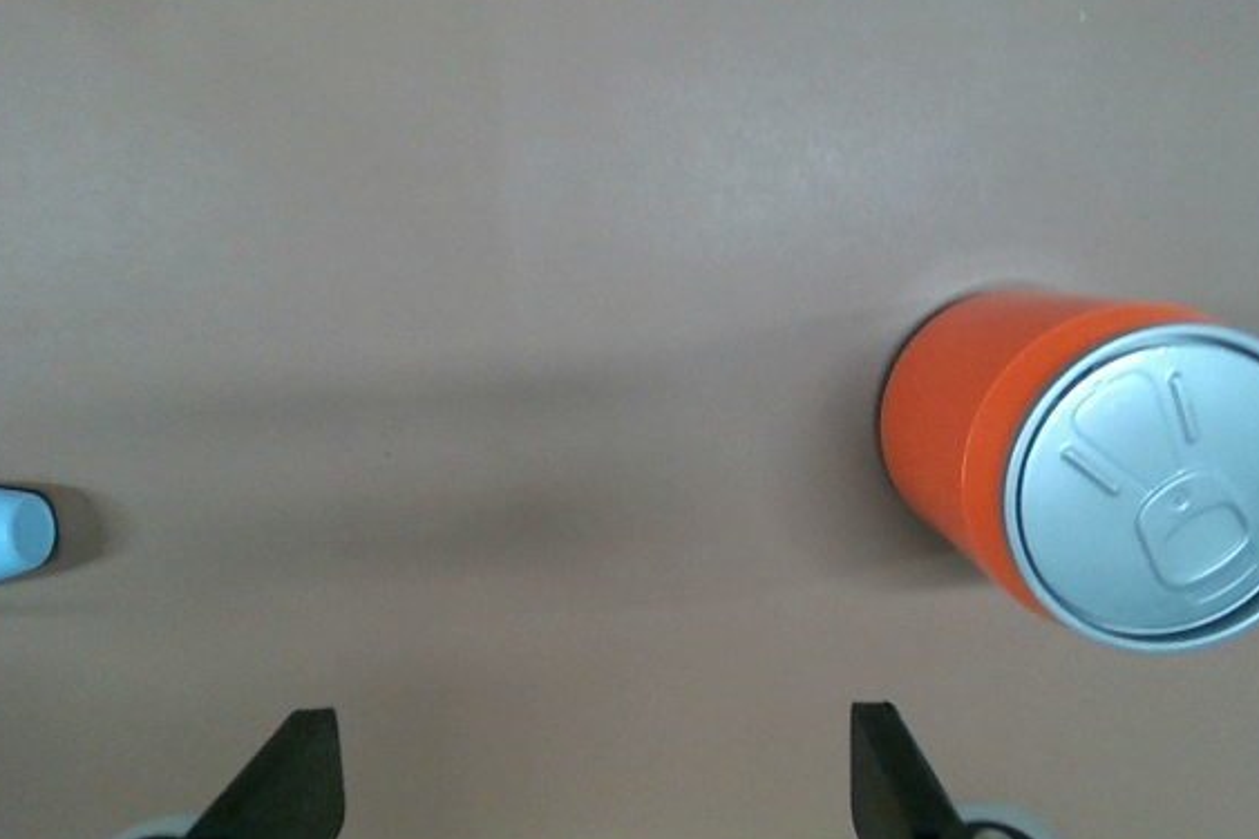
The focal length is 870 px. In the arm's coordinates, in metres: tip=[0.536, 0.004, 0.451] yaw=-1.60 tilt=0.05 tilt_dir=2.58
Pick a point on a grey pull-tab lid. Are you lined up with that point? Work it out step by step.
Grey pull-tab lid: pixel (1172, 475)
Where the gripper would land: (647, 385)
Gap right in the picture: about 0.259 m
Gap up in the picture: about -0.018 m
Picture right, in the arm's axes = (cos(yaw), sin(yaw)) = (cos(-1.60), sin(-1.60)) = (-0.029, -1.000)
Picture up, in the arm's axes = (-sin(yaw), cos(yaw)) = (1.000, -0.029)
Move = gap right * picture right + gap up * picture up = 0.259 * (-0.029, -1.000) + (-0.018) * (1.000, -0.029) = (-0.026, -0.258) m
Target = tip + move = (0.536, 0.004) + (-0.026, -0.258) = (0.510, -0.254) m
Length of the move = sqrt((-0.026)^2 + (-0.258)^2) = 0.259 m
Lined up (within 0.02 m)? 0.259 >= 0.02, so no
